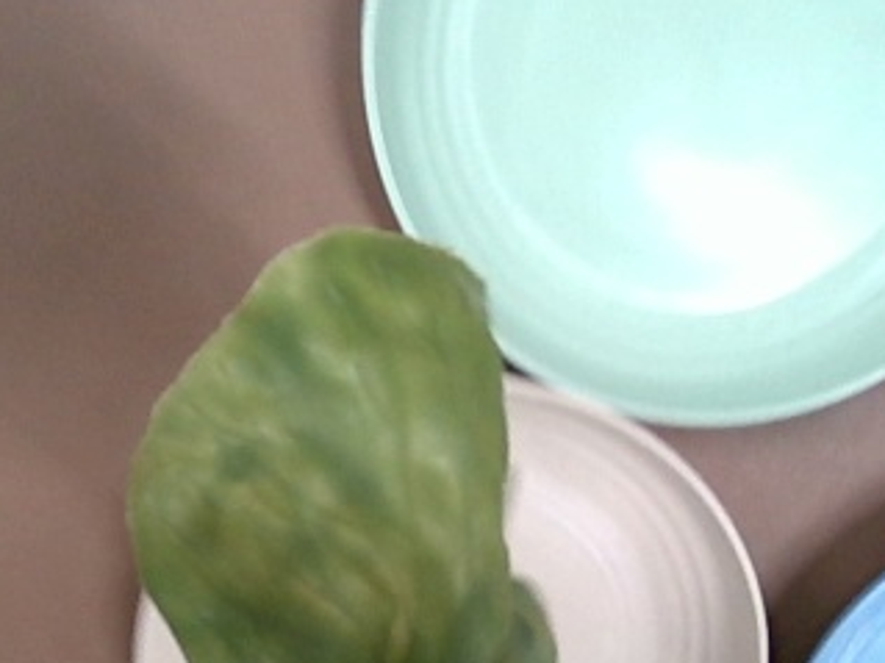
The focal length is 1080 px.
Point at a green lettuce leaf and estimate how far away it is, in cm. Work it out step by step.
Location: (320, 461)
Endpoints: (143, 575), (503, 507)
Apparent span = √((503 − 143)² + (575 − 507)²) = 366 px
Actual span ≈ 4.6 cm
Distance from the camera = focal length × actual span ÷ apparent span = 1080 × 4.6 ÷ 366 = 13.6 cm
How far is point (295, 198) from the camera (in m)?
0.315
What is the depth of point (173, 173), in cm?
31.2
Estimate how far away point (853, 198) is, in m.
0.312
